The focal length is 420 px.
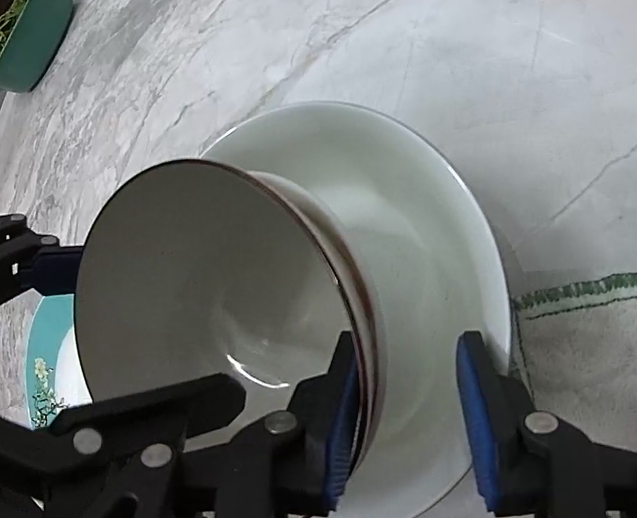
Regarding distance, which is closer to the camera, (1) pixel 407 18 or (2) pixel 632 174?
(2) pixel 632 174

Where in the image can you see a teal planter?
(23, 36)

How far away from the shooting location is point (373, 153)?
135 millimetres

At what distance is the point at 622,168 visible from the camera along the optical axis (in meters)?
0.13

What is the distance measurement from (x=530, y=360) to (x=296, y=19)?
222 mm

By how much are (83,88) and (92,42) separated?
65mm

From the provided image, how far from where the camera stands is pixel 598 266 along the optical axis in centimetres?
13.3

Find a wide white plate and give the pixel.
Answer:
(408, 201)

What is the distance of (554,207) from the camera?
5.68 inches

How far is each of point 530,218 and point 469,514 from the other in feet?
0.43

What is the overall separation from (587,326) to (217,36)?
0.918 feet

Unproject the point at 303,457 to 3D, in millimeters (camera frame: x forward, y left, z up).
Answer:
(75, 4, -38)

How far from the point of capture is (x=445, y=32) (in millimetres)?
175

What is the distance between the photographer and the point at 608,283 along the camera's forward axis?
0.13 meters

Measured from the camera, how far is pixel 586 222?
5.40 inches

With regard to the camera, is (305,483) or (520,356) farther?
(520,356)

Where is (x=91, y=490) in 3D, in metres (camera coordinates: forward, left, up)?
(0.066, 0.048, -0.046)

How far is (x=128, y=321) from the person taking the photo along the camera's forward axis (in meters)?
0.16

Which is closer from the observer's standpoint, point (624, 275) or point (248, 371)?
point (624, 275)
